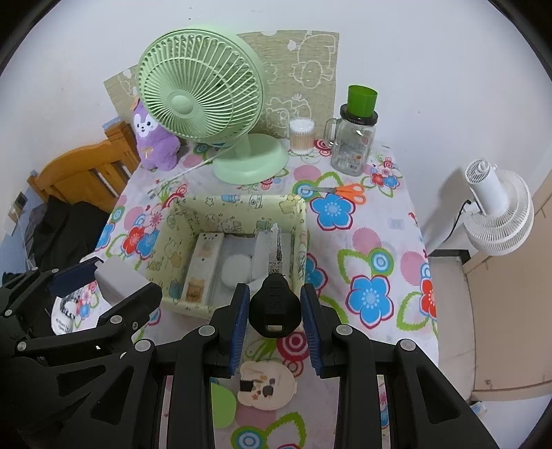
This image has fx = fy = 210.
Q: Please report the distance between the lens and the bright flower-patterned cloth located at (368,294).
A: 299 mm, roughly.
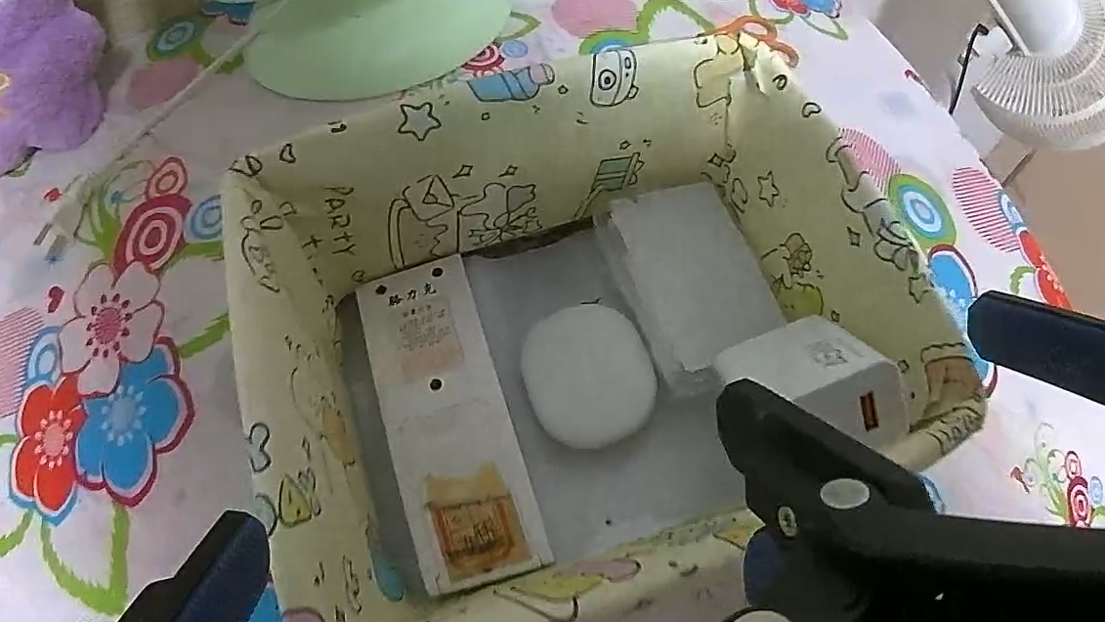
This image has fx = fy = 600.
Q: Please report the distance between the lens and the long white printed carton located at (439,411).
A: 211 mm, roughly.
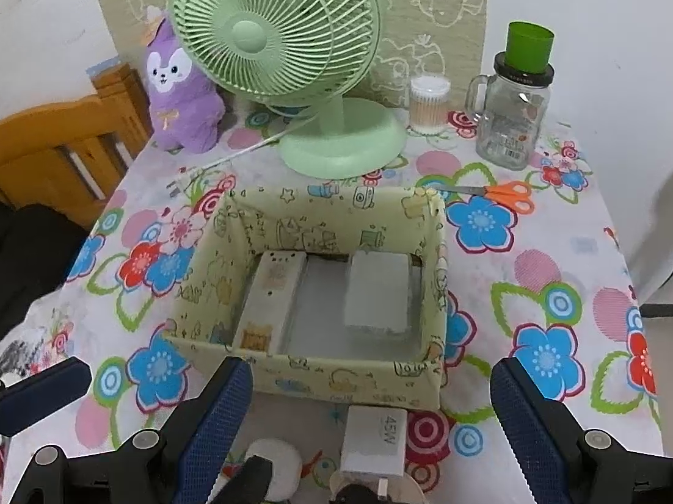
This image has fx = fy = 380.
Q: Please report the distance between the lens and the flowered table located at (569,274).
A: 370 mm, roughly.
